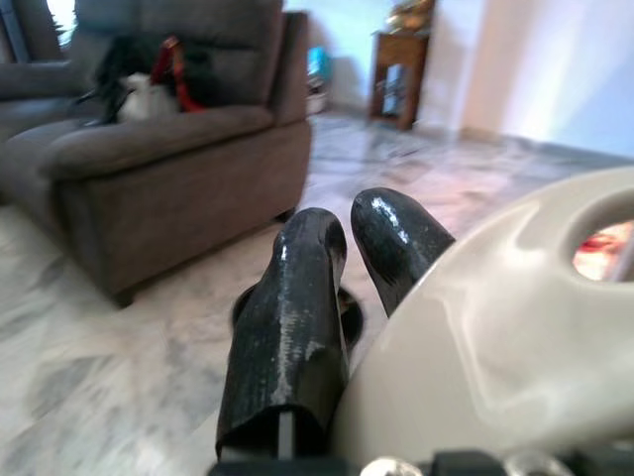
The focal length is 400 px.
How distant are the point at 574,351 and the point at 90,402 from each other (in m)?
1.121

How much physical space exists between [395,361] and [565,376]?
35 mm

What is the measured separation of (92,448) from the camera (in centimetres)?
86.2

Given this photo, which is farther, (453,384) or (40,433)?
(40,433)

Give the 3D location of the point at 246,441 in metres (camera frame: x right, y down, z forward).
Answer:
(-0.016, 0.048, 0.090)

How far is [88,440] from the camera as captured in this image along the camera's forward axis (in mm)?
875

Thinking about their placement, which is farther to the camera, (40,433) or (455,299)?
(40,433)

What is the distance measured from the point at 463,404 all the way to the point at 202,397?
1.003m

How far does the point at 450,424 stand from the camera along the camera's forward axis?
0.078 meters

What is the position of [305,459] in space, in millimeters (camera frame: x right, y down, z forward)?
(-2, 45, 79)

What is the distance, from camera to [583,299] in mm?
70

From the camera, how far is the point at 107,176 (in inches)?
37.82

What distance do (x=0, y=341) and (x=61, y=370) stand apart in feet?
0.771

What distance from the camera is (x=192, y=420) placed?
91.2 cm

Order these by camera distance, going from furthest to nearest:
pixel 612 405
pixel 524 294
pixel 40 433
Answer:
pixel 40 433, pixel 524 294, pixel 612 405

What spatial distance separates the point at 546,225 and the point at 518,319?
0.089 ft

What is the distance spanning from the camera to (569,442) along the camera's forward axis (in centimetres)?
6.5

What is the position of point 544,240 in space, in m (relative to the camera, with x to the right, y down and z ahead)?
(0.050, 0.002, 0.088)

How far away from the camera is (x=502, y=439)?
71mm

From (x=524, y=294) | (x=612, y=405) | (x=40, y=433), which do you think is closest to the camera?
(x=612, y=405)

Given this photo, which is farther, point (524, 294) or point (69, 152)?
point (69, 152)

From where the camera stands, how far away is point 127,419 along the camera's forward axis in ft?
2.988

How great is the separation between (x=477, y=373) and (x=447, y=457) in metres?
0.018
